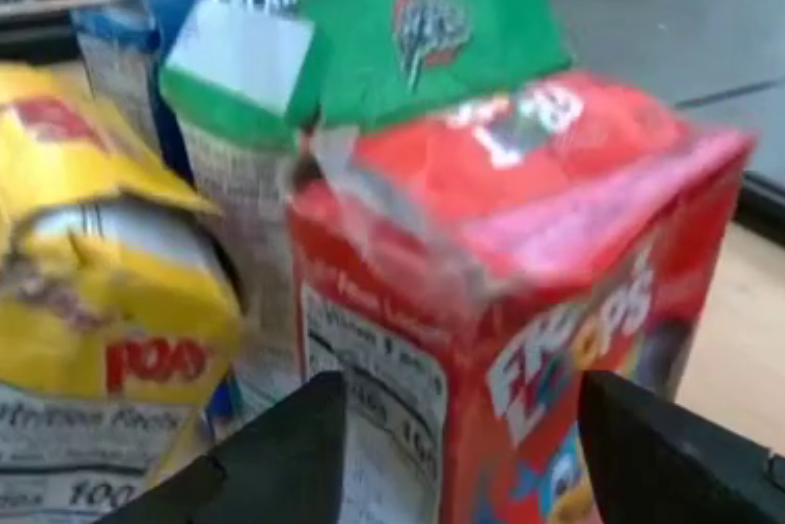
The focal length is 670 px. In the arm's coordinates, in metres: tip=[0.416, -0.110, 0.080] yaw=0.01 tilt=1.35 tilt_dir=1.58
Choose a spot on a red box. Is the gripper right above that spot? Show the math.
Red box: pixel (528, 300)
Where the gripper would land: (461, 396)
Offset right in the picture ≈ 0.005 m
Offset up in the picture ≈ -0.014 m (measured parallel to the ground, though from here the point appears above the landing spot)
Picture right, in the arm's axes = (cos(yaw), sin(yaw)) = (cos(0.01), sin(0.01)) = (1.000, 0.010)
Picture up, in the arm's axes = (-sin(yaw), cos(yaw)) = (-0.010, 1.000)
Move = offset right * picture right + offset up * picture up = 0.005 * (1.000, 0.010) + (-0.014) * (-0.010, 1.000) = (0.005, -0.014) m
Goal = tip + move = (0.416, -0.110) + (0.005, -0.014) = (0.421, -0.124) m
Length of the move = sqrt(0.005^2 + (-0.014)^2) = 0.015 m
Lined up (within 0.02 m)? 0.015 < 0.02, so yes
